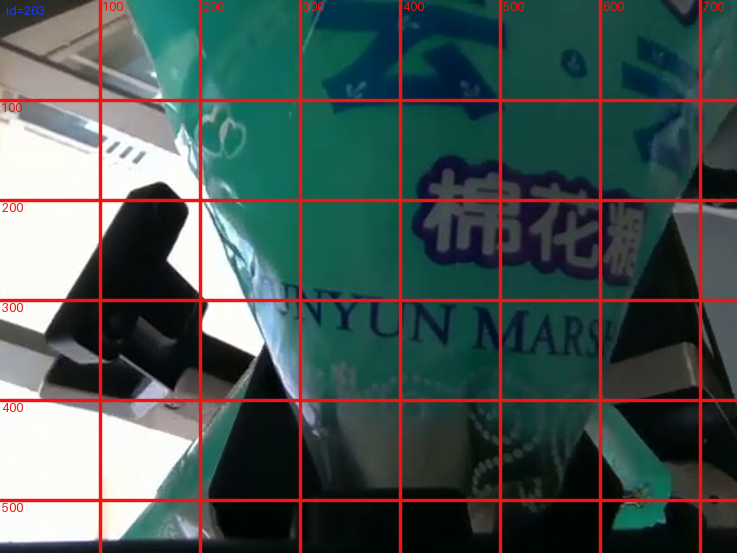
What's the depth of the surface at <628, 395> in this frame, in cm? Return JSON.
{"answer_cm": 56.4}

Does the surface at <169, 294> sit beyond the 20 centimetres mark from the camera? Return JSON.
{"answer": true}

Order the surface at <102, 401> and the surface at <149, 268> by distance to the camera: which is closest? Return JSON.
{"answer": "surface at <149, 268>"}

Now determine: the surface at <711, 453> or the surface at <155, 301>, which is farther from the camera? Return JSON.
{"answer": "surface at <711, 453>"}

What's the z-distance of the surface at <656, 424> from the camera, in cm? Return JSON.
{"answer_cm": 54.2}

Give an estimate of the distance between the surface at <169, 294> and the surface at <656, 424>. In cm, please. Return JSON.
{"answer_cm": 51.1}

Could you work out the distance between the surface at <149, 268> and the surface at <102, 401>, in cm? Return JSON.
{"answer_cm": 15.0}

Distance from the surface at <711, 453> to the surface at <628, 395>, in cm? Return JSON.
{"answer_cm": 8.6}

